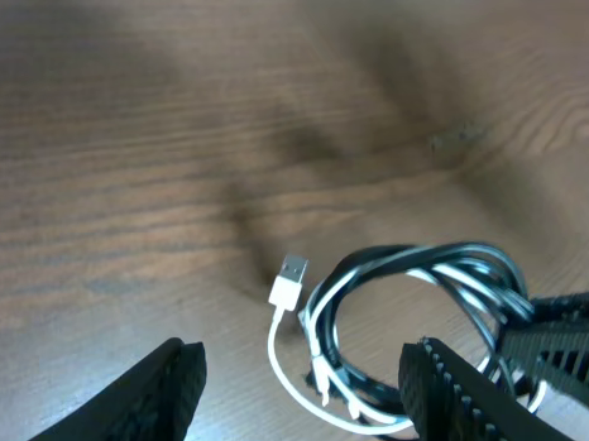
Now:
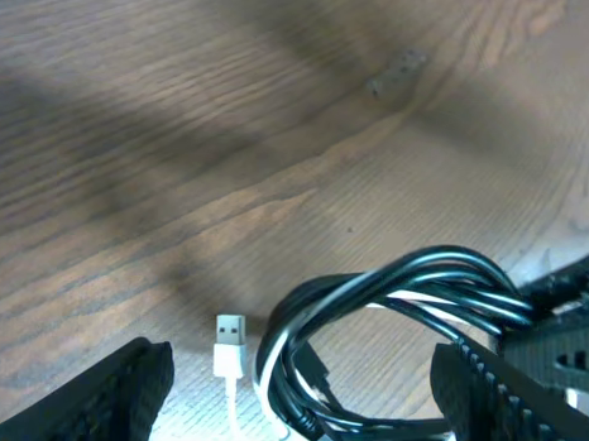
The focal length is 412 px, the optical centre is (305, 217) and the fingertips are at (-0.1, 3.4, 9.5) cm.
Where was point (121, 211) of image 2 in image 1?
[210, 179]
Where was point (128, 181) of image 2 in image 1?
[221, 156]
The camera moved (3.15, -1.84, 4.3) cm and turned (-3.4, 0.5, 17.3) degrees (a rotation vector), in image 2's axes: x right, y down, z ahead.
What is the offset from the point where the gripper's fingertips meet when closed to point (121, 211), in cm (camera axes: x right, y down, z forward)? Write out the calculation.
Same point in image 1: (210, 179)
Lens distortion: small
Corrected for the turn = (210, 179) rotated by (3.4, -0.5, -17.3) degrees = (195, 185)
Disparity in x = 195 − 121 = 74 px
Pixels from centre = 195 − 305 = -110 px
Depth = (focal length × move right − pixels from centre × move ahead) / disparity = (412 × 3.15 − (-110) × 4.3) / 74 = (1297.8 − (-473)) / 74 = 1770.8 / 74 = 23.9 cm
Right of the camera = (x − centre x) × depth / focal length = (121 − 305) × 23.9 / 412 = -10.7 cm
Down from the camera = (y − centre y) × depth / focal length = (211 − 217) × 23.9 / 412 = -0.3 cm
Offset = (right, down, depth) − fingertips = (-10.7, -0.3, 23.9) − (-0.1, 3.4, 9.5) = (-10.6, -3.7, 14.4) cm
Would the fingertips close on that exact spot? no
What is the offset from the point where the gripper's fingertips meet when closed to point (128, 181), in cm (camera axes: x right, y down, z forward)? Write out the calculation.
Same point in image 1: (221, 156)
Lens distortion: small
Corrected for the turn = (221, 156) rotated by (3.4, -0.5, -17.3) degrees = (198, 160)
Disparity in x = 198 − 128 = 70 px
Pixels from centre = 198 − 305 = -107 px
Depth = (focal length × move right − pixels from centre × move ahead) / disparity = (412 × 3.15 − (-107) × 4.3) / 70 = (1297.8 − (-460.1)) / 70 = 1757.9 / 70 = 25.1 cm
Right of the camera = (x − centre x) × depth / focal length = (128 − 305) × 25.1 / 412 = -10.8 cm
Down from the camera = (y − centre y) × depth / focal length = (181 − 217) × 25.1 / 412 = -2.2 cm
Offset = (right, down, depth) − fingertips = (-10.8, -2.2, 25.1) − (-0.1, 3.4, 9.5) = (-10.7, -5.6, 15.6) cm
Would the fingertips close on that exact spot? no
